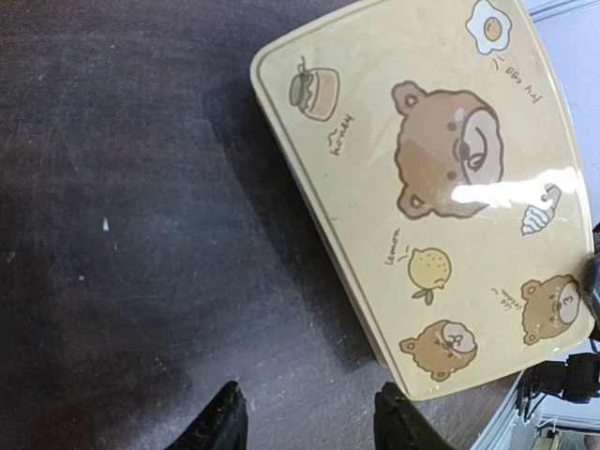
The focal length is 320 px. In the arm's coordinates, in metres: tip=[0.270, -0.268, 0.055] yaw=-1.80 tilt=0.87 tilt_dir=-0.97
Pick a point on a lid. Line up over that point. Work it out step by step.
Lid: pixel (417, 116)
Where the gripper would land: (243, 368)
Offset right in the image ≈ 0.029 m
Offset up in the image ≈ 0.098 m
Image right, in the arm's axes = (cos(yaw), sin(yaw)) = (cos(-1.80), sin(-1.80)) = (-0.227, -0.974)
Image up, in the arm's axes = (-sin(yaw), cos(yaw)) = (0.974, -0.227)
Move = offset right × image right + offset up × image up = 0.029 × (-0.227, -0.974) + 0.098 × (0.974, -0.227) = (0.089, -0.050) m
Target = tip + move = (0.270, -0.268) + (0.089, -0.050) = (0.359, -0.318) m
Distance to move = √(0.089² + (-0.050)²) = 0.102 m
Lined up to begin with (within 0.02 m)? 0.102 ≥ 0.02, so no
